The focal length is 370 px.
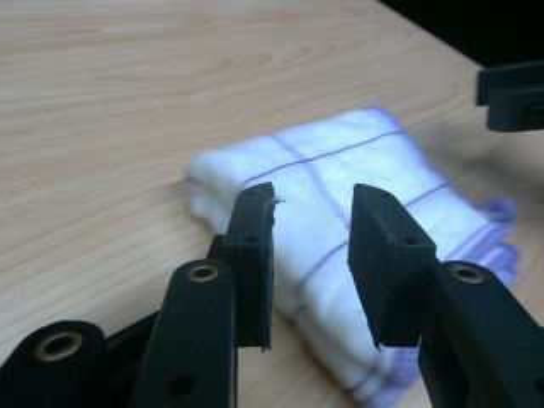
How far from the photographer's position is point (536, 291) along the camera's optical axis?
206 millimetres

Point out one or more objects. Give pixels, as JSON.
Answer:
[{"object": "cloth", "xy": [344, 230]}]

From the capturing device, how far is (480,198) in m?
0.253

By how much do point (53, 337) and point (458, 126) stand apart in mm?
336

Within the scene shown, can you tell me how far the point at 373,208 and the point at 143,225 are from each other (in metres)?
0.115

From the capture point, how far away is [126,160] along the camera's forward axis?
19.2 centimetres

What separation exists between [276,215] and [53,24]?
22.8cm

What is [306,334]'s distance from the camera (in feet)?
0.468

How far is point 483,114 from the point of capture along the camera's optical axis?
0.345m

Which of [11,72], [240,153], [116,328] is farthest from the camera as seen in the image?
[11,72]

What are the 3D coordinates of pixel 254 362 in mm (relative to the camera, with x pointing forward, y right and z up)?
(140, -7, -60)

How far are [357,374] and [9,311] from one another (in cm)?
12.6

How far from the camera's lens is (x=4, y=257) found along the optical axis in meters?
0.143

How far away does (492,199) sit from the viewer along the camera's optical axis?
9.93 inches

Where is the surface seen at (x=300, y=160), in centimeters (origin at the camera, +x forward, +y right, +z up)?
(17.7, 1.4, 2.1)

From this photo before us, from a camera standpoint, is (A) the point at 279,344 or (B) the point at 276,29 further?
(B) the point at 276,29

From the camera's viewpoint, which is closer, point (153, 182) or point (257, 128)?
point (153, 182)

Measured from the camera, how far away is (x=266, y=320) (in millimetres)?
78
